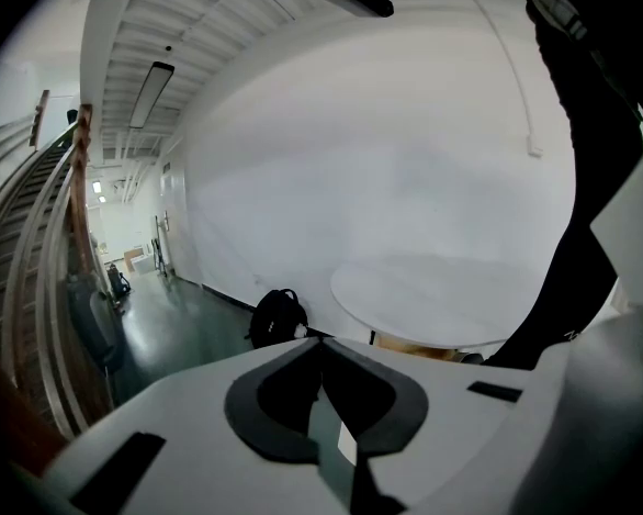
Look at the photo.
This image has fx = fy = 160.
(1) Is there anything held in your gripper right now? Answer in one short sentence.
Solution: No, my gripper doesn't appear to be holding anything.
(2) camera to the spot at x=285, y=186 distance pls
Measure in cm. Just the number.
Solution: 97.7
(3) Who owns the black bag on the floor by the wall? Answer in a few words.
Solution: Can't tell from the photo.
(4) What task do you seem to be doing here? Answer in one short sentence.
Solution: No clear task is visible; I seem to be just facing a hallway with an empty gripper.
